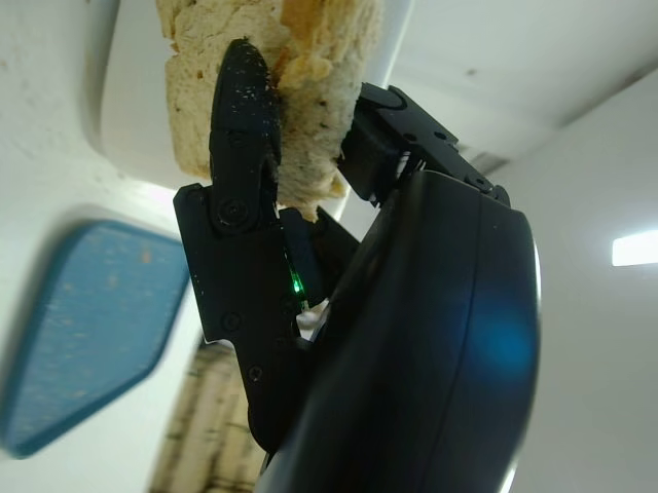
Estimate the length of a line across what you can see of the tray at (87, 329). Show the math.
Physical span ≈ 16.9 cm
Edge pixels: (52, 441), (136, 227)
Span in pixels = √((136 − 52)² + (441 − 227)²) = 230 px
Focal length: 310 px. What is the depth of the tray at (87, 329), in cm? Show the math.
Depth = focal length × physical span ÷ span in pixels = 310 × 16.9 ÷ 230 = 22.8 cm
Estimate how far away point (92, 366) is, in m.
0.257
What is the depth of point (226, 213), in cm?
7.5
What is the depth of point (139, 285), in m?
0.298
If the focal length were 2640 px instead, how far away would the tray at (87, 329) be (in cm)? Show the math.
Depth = focal length × physical span ÷ span in pixels = 2640 × 16.9 ÷ 230 = 194.0 cm
